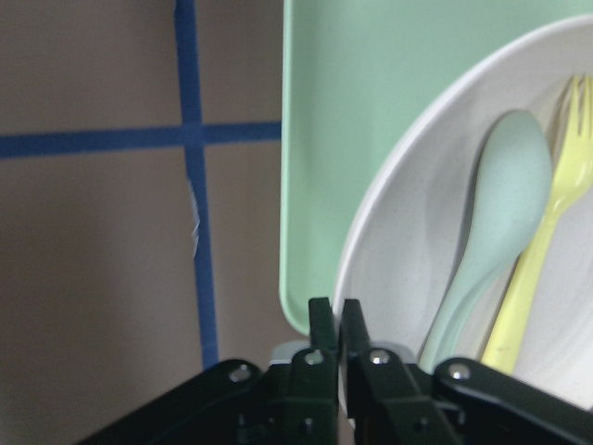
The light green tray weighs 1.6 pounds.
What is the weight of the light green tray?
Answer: 1.6 pounds
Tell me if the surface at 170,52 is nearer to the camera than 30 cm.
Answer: Yes.
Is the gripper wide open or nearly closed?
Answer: Nearly closed
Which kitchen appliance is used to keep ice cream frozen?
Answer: A freezer
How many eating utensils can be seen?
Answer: Two
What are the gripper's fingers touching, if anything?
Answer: The rim of the white dish
